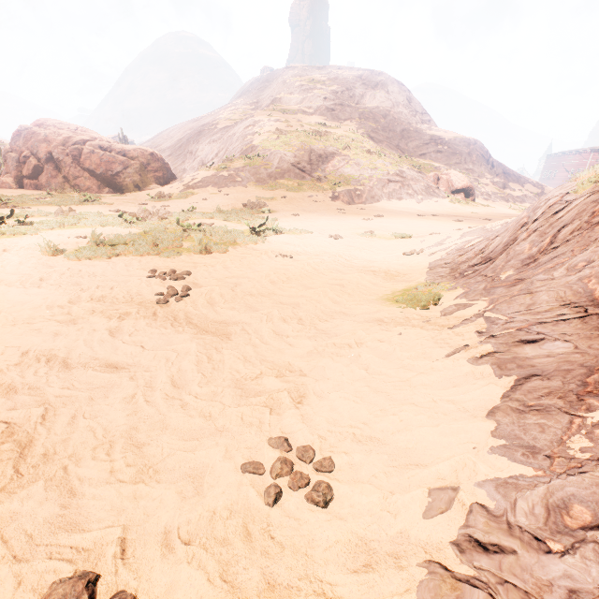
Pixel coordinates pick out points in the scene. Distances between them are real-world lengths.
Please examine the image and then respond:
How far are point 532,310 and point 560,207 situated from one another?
2.60 m

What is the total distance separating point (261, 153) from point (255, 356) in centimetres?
2689

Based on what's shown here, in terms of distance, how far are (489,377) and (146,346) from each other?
341 centimetres

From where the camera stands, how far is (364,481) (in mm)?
1788

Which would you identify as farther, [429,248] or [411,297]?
[429,248]

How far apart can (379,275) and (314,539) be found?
545 cm

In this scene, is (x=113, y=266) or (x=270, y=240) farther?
(x=270, y=240)

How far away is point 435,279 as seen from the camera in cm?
545

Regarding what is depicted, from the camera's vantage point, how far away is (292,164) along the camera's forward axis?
82.9 feet

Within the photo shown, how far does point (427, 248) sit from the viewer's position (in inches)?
302

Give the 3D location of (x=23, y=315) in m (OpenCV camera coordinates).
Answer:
(-3.64, 0.22, 3.95)

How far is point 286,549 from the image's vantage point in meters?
1.52

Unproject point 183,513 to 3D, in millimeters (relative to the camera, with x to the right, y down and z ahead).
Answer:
(-673, 1245, 1743)

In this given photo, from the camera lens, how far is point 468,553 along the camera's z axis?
135cm

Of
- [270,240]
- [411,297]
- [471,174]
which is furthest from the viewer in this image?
[471,174]

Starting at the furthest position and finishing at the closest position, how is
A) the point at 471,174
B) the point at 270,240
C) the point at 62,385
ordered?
the point at 471,174, the point at 270,240, the point at 62,385

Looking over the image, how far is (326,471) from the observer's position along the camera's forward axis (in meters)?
1.86

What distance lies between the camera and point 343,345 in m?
3.40

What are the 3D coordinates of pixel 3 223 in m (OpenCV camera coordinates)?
(-9.06, -2.33, 9.16)

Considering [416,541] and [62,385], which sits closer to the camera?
[416,541]

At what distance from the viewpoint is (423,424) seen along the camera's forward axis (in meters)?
2.07

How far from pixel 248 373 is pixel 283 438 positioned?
1.00m

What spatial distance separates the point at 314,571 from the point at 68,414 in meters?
2.23
